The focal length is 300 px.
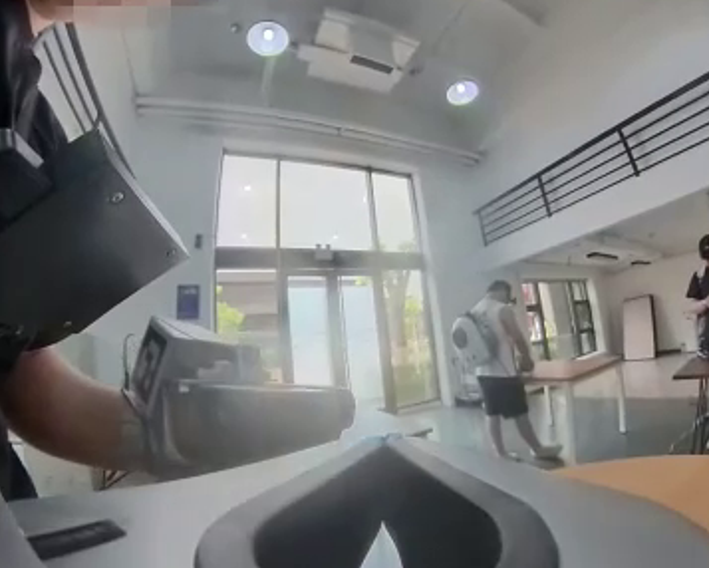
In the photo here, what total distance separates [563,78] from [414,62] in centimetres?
307.9

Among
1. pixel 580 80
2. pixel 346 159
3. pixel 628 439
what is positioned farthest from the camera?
pixel 346 159

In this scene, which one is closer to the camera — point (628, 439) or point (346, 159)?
point (628, 439)

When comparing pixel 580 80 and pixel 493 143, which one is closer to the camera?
pixel 580 80

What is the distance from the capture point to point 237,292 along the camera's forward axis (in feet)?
16.986

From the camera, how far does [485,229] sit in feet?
22.525

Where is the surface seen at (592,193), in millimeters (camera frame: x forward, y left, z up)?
(4205, -4161, 1626)

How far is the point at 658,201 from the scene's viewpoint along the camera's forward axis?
10.265ft

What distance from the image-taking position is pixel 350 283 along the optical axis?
5.995m

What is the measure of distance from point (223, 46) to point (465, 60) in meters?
4.883

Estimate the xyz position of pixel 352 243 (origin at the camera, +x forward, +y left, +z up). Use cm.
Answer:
(622.1, 4.8, 84.9)

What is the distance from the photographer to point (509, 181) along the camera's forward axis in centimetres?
606.8

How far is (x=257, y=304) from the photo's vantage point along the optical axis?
5265mm

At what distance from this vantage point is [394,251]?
6577mm

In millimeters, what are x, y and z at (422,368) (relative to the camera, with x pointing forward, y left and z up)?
(6220, -1438, -1835)

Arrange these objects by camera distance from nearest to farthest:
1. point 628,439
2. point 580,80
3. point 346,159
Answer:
point 628,439, point 580,80, point 346,159

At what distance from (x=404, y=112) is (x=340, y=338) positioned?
17.878 ft

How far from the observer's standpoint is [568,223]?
15.421ft

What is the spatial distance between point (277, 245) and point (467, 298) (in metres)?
4.274

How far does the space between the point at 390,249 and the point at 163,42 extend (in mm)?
6008

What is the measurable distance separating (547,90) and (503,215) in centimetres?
289.6

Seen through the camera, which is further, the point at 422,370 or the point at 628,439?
the point at 422,370

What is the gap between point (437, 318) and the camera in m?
6.221
